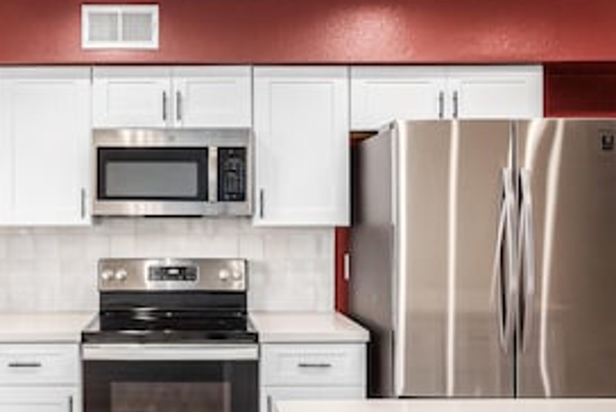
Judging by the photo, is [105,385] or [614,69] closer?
[105,385]

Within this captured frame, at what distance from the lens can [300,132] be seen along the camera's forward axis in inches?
145

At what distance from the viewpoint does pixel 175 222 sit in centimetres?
383

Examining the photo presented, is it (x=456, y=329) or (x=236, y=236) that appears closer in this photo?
(x=456, y=329)

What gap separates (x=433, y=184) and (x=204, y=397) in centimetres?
128

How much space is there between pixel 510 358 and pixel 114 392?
62.5 inches

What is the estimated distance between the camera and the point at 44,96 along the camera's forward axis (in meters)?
3.46

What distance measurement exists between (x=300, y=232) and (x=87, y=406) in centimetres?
139

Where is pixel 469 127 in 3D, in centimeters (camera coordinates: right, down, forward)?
(60, -30, 318)

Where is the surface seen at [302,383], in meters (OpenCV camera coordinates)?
(-0.04, 0.77, 3.36)

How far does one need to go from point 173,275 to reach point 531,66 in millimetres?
1925

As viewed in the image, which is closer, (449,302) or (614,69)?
(449,302)

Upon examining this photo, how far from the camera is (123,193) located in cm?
347

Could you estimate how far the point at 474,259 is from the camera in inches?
125

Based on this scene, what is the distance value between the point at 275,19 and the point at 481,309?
1.54 m

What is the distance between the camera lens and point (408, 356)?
315 centimetres

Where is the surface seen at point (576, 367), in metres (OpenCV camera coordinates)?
(1.01, 0.63, 3.24)

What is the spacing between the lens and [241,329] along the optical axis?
341 centimetres

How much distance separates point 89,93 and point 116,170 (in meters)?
0.39

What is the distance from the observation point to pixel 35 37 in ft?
11.0

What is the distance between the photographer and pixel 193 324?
3.54 m
